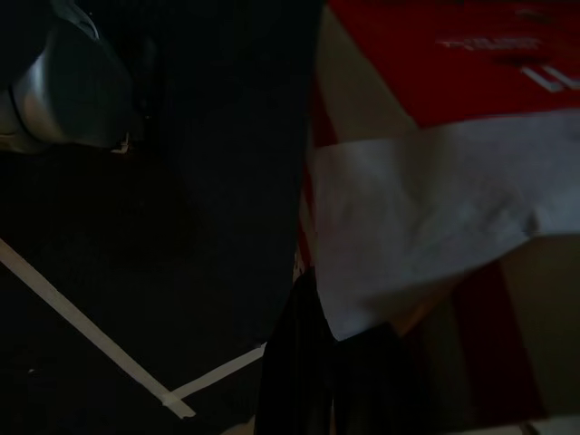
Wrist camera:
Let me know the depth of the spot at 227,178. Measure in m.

That's 0.682 meters.

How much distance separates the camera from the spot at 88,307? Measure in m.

Depth: 0.723 meters.

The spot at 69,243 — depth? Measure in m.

That's 0.662 meters.

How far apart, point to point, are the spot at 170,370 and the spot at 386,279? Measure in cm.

It's about 88.4 centimeters.

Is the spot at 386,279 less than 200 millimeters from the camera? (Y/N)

Y

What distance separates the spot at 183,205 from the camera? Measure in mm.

I'd say 685 millimeters.

